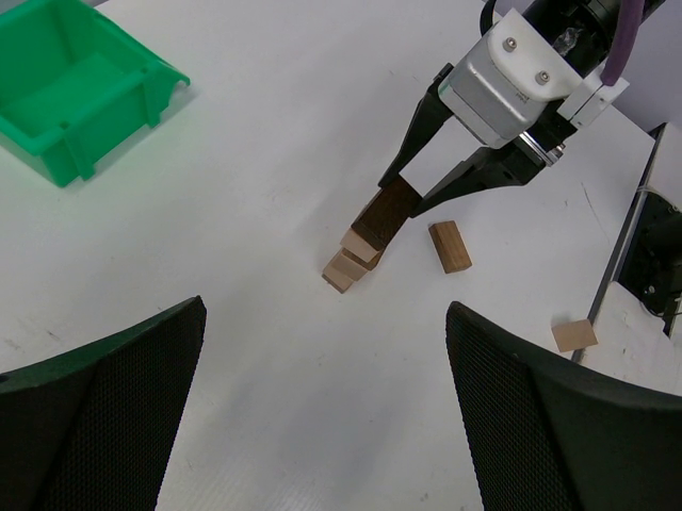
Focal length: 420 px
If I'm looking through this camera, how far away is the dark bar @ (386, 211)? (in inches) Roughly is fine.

13 inches.

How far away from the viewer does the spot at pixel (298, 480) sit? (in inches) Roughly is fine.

14 inches.

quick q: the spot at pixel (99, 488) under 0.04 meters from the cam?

No.

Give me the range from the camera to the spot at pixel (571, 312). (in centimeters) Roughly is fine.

52 centimeters.

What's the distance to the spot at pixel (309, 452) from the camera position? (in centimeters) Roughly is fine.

37 centimeters.

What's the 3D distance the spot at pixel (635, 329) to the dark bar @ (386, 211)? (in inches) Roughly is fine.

17 inches.

